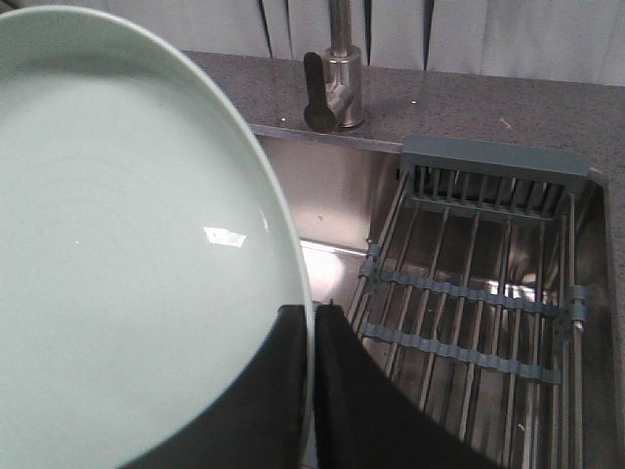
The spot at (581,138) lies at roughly 52.6 cm from the camera.
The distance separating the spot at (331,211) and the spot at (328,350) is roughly 57.2 cm.
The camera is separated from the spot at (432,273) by 50.8 cm.
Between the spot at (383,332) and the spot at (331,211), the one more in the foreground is the spot at (383,332).
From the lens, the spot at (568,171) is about 48.9 cm away.
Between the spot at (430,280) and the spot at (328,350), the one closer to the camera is the spot at (328,350).
